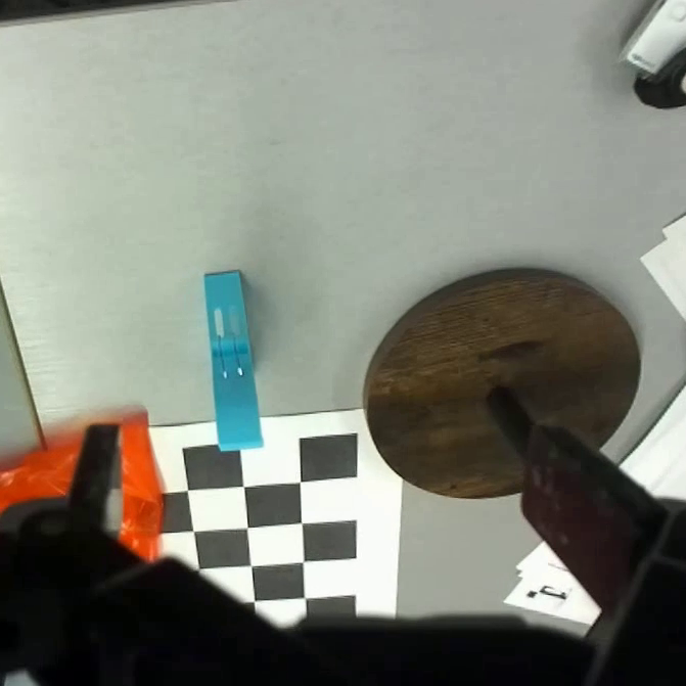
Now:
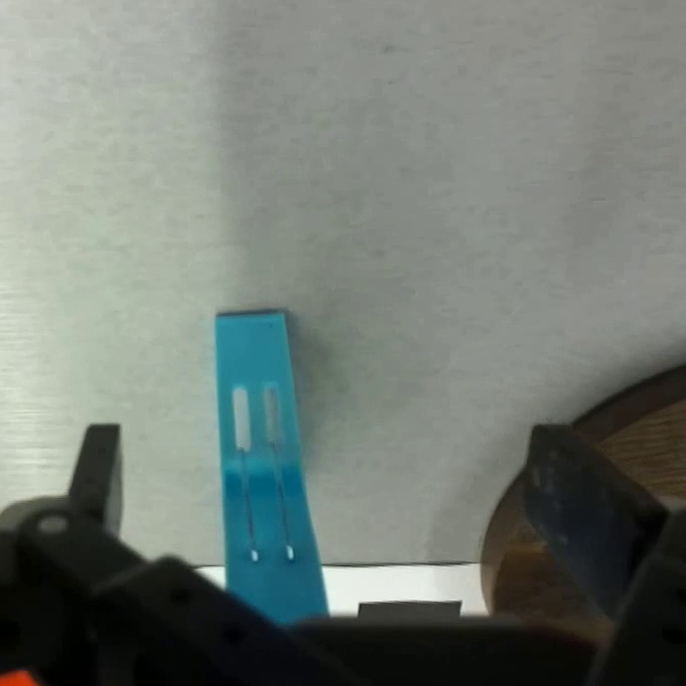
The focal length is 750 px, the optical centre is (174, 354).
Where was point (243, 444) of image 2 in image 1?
[220, 334]
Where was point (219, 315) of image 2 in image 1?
[205, 275]
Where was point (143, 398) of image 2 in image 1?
[167, 323]
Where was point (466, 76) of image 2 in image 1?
[311, 152]
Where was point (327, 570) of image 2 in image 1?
[275, 419]
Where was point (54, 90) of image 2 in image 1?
[118, 170]
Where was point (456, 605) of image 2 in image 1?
[354, 437]
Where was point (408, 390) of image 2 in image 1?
[308, 308]
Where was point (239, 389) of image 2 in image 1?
[217, 309]
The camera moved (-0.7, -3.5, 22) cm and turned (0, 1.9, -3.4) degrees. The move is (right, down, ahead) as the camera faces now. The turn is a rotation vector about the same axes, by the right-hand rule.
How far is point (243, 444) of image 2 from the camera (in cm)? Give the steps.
Match in image 1: (220, 334)
Lens distortion: small
Corrected for the turn = (220, 334) rotated by (0, -1.9, 3.4) degrees = (196, 336)
Parallax in y = 336 − 444 = -108 px
Pixels from centre = 336 − 354 = -18 px
Depth = (focal length × move down − pixels from centre × move ahead) ÷ parallax = (750 × (-3.5) − (-18) × 22) ÷ (-108) = (-2625 − (-396)) ÷ (-108) = -2229 ÷ (-108) = 20.6 cm
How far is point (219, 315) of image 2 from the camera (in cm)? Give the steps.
Match in image 1: (205, 275)
Lens distortion: small
Corrected for the turn = (205, 275) rotated by (0, -1.9, 3.4) degrees = (185, 276)
Parallax in y = 276 − 315 = -39 px
Pixels from centre = 276 − 354 = -78 px
Depth = (focal length × move down − pixels from centre × move ahead) ÷ parallax = (750 × (-3.5) − (-78) × 22) ÷ (-39) = (-2625 − (-1716)) ÷ (-39) = -909 ÷ (-39) = 23.3 cm
